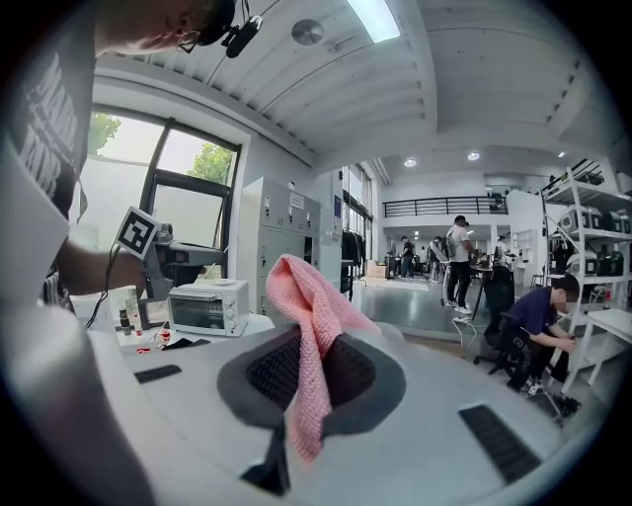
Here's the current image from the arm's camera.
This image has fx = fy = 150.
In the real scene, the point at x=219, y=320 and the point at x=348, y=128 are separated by 2.4 m, point to point.
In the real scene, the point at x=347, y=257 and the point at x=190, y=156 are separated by 3.1 m, point to point.
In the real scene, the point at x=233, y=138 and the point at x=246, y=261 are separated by 1.5 m, point to point.
